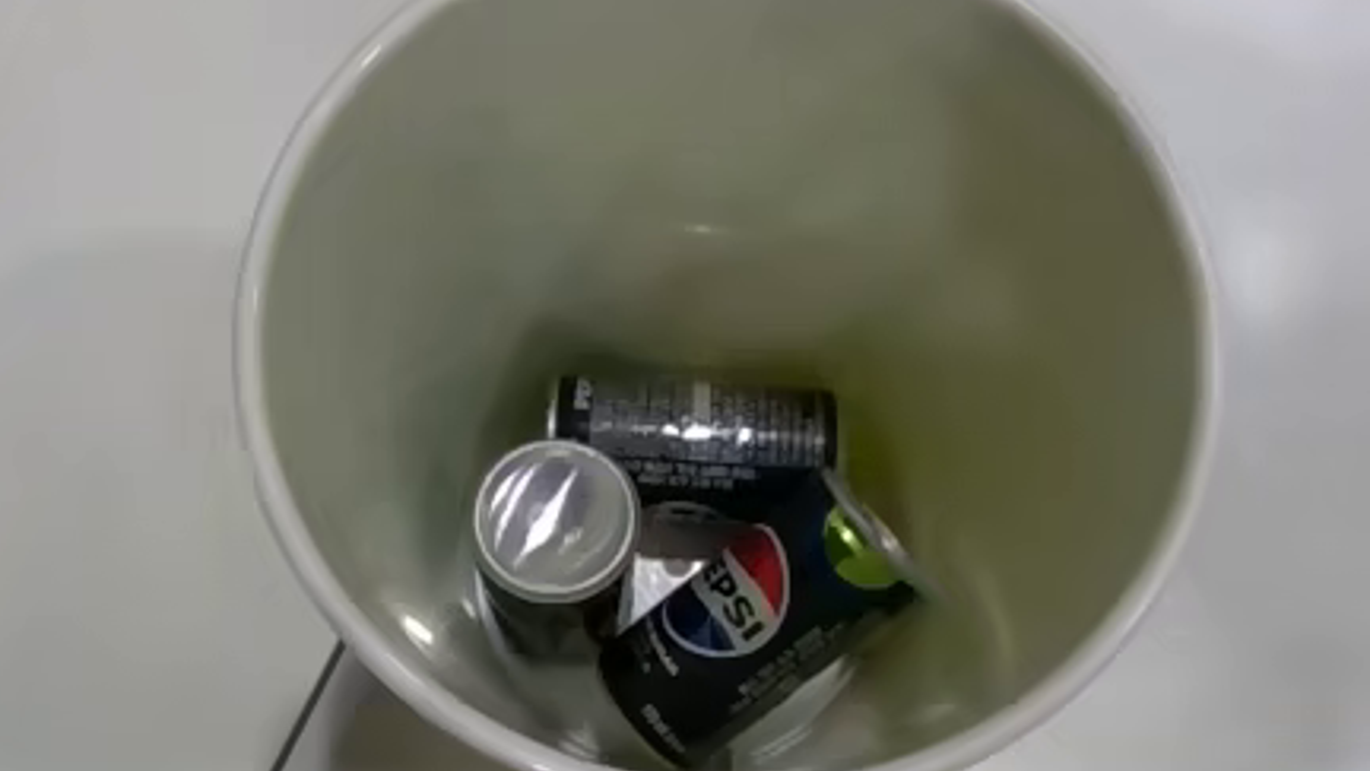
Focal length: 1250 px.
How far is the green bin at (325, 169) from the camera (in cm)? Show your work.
Actual size ≈ 20.3 cm
Edges: (239, 363), (1209, 363)
Apparent size = 1209 - 239 = 970 px
Depth = focal length · actual size / apparent size = 1250 · 20.3 / 970 = 26.2 cm
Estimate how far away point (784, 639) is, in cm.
34.4
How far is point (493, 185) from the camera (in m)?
0.345
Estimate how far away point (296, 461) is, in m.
0.275
